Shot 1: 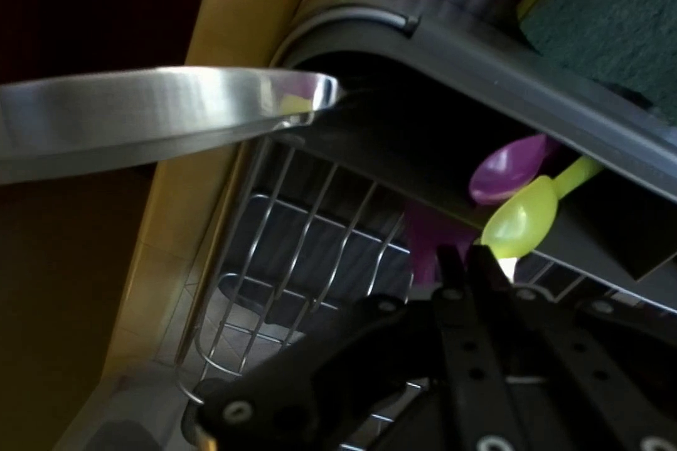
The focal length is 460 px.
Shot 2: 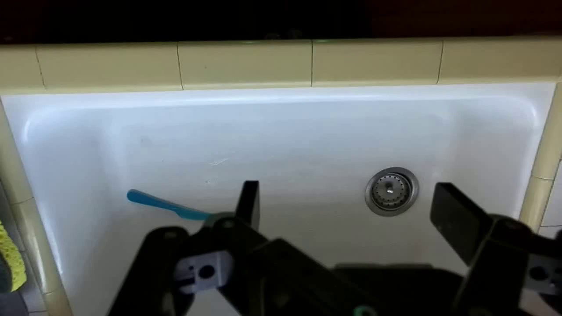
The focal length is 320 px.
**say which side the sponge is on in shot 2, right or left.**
Left.

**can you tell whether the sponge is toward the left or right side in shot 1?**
Right.

